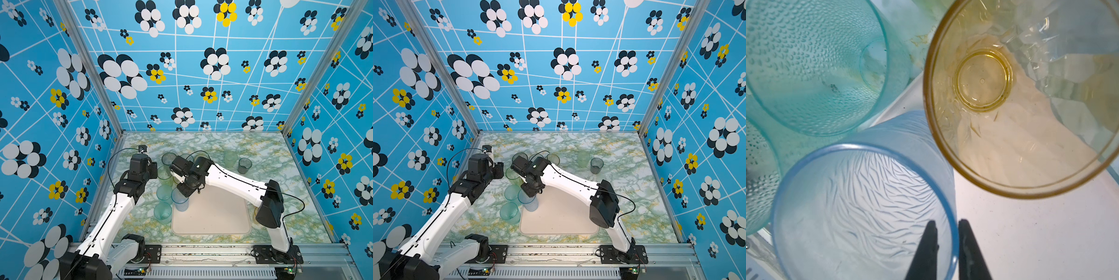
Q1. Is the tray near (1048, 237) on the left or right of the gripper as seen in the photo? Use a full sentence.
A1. In the photo, the tray near (1048, 237) is found to the right of the gripper.

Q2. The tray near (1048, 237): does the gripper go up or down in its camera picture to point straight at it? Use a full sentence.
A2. In the camera picture, the jaws need to travel toward the tray near (1048, 237) by going down.

